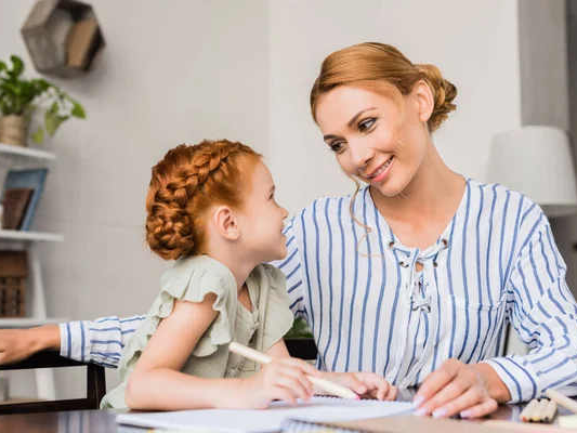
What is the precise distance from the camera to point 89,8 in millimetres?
3346

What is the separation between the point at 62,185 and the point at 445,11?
1941 millimetres

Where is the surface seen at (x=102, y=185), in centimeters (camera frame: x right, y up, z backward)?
(-83, 14, -352)

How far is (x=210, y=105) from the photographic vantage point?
13.4 ft

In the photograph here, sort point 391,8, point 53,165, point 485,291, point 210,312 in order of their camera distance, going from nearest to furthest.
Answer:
point 210,312
point 485,291
point 53,165
point 391,8

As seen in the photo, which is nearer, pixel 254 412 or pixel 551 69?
pixel 254 412

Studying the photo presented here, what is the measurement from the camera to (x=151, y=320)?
1.10 meters

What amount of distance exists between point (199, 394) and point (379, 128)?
27.7 inches

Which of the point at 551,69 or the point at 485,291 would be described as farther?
the point at 551,69

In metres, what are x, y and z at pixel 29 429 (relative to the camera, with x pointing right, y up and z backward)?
(-0.25, -0.21, -0.77)

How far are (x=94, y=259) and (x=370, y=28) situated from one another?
1796 millimetres

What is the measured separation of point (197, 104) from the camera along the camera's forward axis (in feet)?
13.1

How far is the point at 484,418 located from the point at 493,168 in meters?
2.50

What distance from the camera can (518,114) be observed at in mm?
3477

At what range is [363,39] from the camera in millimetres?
4053

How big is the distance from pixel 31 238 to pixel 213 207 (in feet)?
6.44

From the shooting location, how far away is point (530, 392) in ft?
3.56

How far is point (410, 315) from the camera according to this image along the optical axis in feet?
4.95

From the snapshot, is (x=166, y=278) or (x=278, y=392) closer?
(x=278, y=392)

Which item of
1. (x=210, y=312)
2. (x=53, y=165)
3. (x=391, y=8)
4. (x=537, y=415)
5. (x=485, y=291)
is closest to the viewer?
(x=537, y=415)

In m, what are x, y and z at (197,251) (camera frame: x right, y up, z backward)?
(-0.14, -0.05, -1.20)

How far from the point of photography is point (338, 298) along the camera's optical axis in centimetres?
162

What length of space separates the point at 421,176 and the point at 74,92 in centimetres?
222
